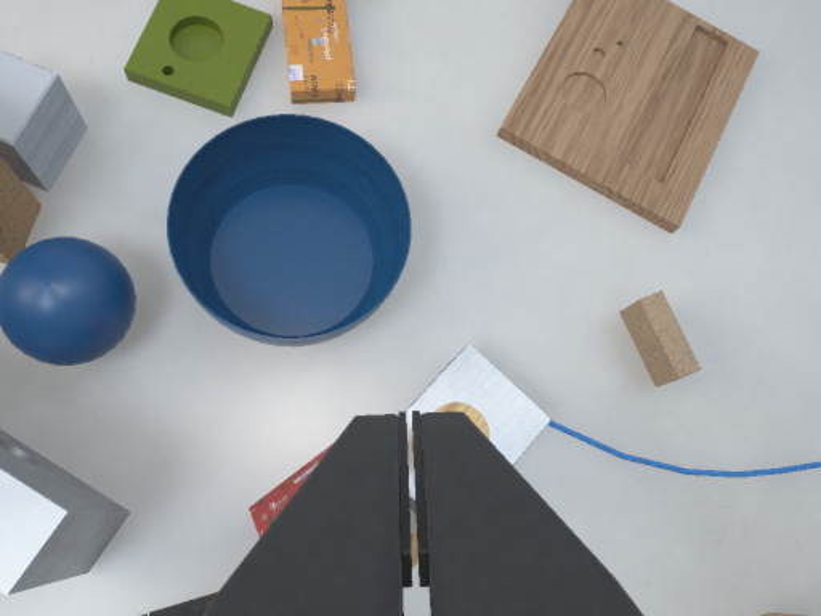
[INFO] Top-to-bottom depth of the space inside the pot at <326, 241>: 57 millimetres
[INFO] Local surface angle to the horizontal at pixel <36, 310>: 25 deg
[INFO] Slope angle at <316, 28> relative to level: 0 deg
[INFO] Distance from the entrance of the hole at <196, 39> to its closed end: 9 millimetres
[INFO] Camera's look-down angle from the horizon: 73 deg
